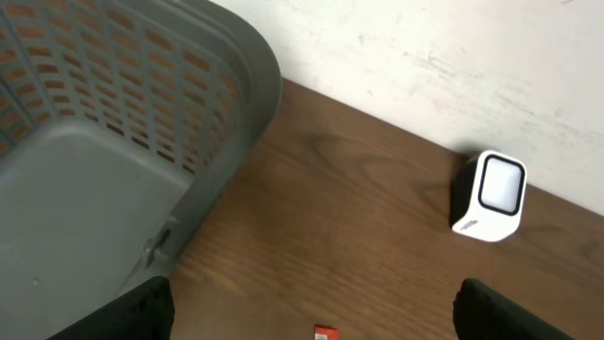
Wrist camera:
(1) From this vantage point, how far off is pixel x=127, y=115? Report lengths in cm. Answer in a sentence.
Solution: The camera is 43.7 cm from pixel x=127, y=115.
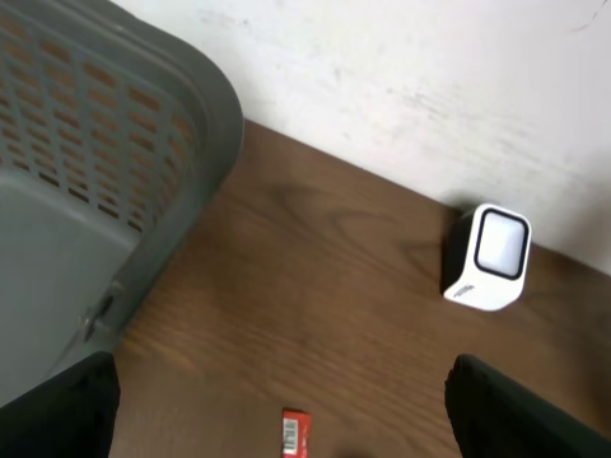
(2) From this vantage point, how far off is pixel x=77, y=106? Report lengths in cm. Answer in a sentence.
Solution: The camera is 33.3 cm from pixel x=77, y=106.
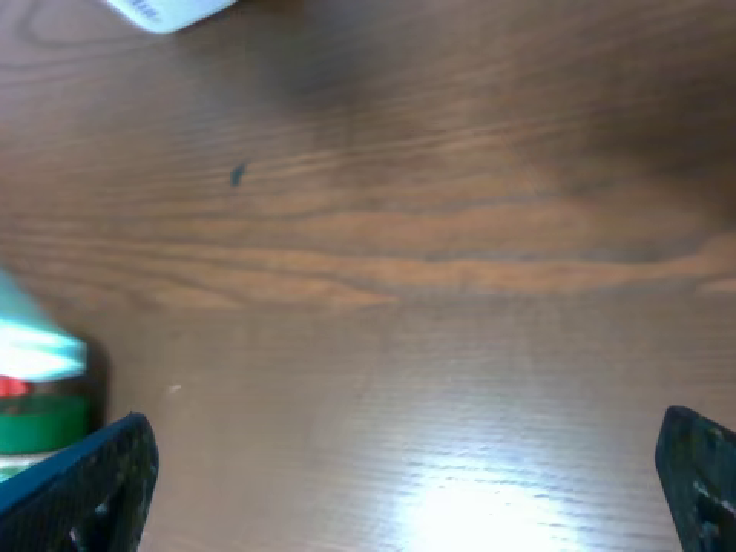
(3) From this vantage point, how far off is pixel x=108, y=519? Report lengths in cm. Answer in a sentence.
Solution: The camera is 8.7 cm from pixel x=108, y=519.
